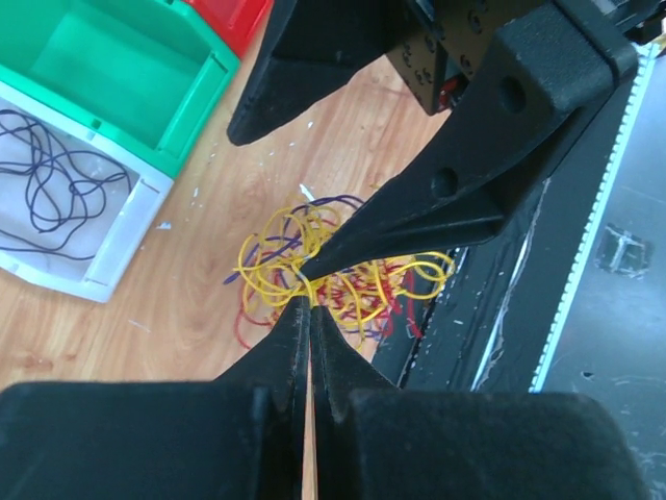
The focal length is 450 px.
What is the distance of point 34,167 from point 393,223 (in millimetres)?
384

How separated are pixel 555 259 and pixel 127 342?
417mm

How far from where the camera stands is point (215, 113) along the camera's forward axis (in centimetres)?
41.9

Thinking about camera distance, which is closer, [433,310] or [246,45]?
[246,45]

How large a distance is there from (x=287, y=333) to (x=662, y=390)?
50.2 cm

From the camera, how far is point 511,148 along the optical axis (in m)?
0.100

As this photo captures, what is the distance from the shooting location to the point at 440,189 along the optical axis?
0.126 metres

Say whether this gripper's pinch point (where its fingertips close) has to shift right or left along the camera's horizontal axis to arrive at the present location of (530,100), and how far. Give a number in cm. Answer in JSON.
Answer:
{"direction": "right", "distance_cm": 4.6}

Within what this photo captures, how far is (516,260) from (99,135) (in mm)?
387

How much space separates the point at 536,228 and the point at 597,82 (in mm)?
398

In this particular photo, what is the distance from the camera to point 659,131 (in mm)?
478

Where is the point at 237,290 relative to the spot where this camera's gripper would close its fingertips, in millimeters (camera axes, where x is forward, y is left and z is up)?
(265, 81, -17)

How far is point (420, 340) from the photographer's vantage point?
0.437 meters

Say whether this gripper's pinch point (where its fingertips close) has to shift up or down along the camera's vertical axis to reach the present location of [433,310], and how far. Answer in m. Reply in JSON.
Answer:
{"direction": "down", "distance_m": 0.039}

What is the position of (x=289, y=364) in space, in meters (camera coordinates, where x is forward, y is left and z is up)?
(0.090, 0.009, -0.023)

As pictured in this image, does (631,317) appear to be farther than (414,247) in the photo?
Yes

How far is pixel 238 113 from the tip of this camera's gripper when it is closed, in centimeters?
9.1

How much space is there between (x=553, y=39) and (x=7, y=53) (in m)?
0.435

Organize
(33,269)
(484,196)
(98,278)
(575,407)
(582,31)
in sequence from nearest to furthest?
(575,407) → (582,31) → (484,196) → (33,269) → (98,278)

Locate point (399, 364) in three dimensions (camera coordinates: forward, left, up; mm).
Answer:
(434, -63, -110)

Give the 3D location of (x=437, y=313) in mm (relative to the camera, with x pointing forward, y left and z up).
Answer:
(438, -100, -61)

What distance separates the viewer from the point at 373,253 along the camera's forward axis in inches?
6.82

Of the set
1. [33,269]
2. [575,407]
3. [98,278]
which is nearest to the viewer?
[575,407]

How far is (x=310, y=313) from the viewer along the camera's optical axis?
5.14 inches

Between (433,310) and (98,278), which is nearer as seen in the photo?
(98,278)

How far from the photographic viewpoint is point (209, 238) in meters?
0.413

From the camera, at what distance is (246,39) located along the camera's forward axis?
0.393 m
